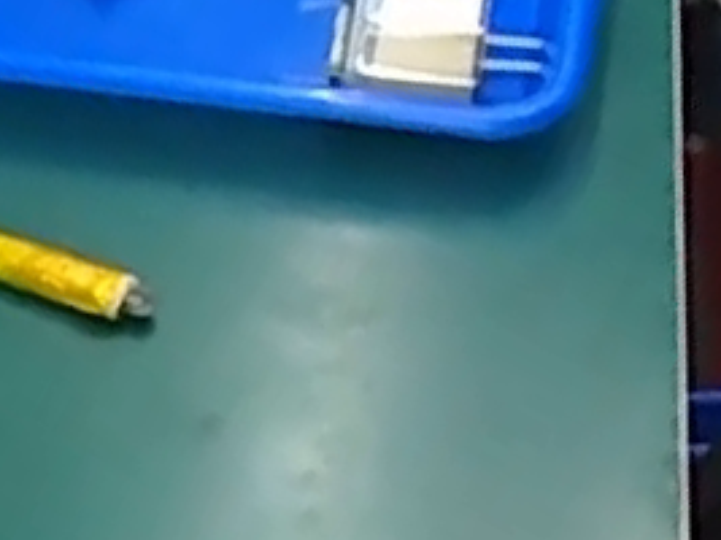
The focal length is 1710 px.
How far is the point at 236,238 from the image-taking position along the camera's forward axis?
541 mm

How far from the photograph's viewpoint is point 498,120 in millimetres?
543

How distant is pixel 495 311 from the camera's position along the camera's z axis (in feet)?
1.74

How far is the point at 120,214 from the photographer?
547 millimetres

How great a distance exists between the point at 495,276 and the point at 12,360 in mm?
151

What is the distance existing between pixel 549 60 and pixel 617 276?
0.08 metres

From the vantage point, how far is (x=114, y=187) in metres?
0.55

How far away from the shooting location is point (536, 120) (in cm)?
54.3

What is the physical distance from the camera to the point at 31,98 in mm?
561

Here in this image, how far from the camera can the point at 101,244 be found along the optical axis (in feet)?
1.77

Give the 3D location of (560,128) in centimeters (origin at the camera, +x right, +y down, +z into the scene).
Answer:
(6.4, -4.5, 55.4)

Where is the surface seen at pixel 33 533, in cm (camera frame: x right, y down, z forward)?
(-9.3, 7.5, 48.2)

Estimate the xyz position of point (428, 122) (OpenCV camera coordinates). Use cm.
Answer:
(2.1, -4.7, 54.6)

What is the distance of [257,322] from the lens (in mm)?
525
